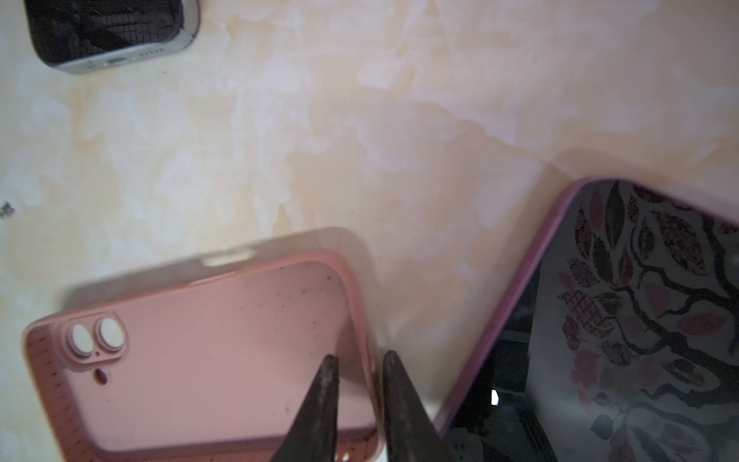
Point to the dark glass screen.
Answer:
[619, 319]

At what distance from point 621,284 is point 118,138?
0.185 meters

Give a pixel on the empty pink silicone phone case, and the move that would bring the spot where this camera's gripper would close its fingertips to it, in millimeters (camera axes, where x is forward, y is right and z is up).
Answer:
(208, 351), offset (15, -63, -2)

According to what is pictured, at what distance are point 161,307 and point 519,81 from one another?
0.520 ft

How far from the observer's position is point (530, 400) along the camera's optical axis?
80mm

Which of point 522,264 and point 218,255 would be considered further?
point 218,255

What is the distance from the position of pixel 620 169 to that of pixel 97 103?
0.194 metres

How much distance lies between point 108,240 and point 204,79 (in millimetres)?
79

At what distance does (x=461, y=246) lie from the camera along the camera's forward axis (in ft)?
0.290

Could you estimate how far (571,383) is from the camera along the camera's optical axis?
0.256ft

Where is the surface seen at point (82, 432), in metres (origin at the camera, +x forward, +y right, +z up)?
(0.125, -0.133, -0.096)

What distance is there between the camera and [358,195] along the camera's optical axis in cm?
9.3

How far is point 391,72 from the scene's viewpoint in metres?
0.087

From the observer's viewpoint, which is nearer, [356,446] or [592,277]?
[592,277]

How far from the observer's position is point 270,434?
10.8 centimetres

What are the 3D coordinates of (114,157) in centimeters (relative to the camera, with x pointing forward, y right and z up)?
(10.9, -10.3, 2.4)

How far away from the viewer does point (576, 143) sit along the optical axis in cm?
8.0

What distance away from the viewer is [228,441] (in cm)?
11.2
